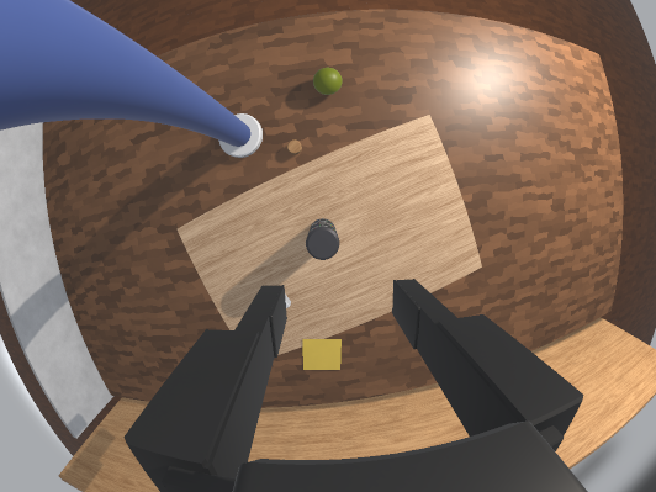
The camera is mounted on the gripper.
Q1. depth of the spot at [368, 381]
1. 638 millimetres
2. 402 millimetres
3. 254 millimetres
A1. 1

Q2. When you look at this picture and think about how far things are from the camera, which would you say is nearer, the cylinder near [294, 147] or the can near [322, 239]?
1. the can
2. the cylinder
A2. 1

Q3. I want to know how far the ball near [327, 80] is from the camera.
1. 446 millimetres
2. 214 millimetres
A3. 1

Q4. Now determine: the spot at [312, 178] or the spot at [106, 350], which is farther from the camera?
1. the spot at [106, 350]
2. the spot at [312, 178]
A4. 1

